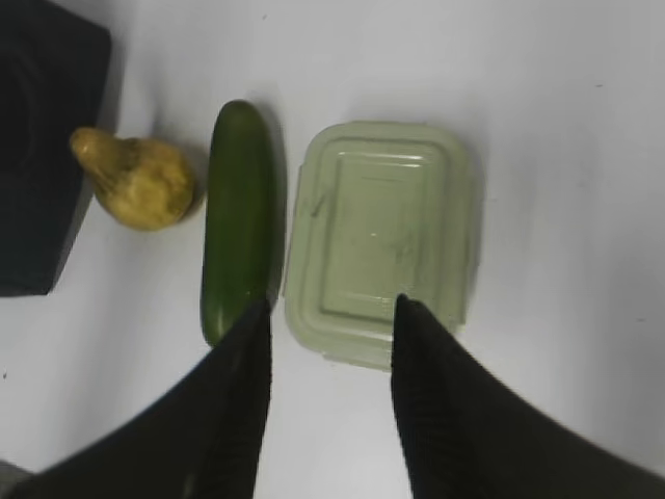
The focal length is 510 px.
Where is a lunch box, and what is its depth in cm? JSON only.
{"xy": [378, 242], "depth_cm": 30.0}
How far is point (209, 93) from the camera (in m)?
0.418
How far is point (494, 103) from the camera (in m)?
0.357
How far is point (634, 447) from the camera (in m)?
0.299
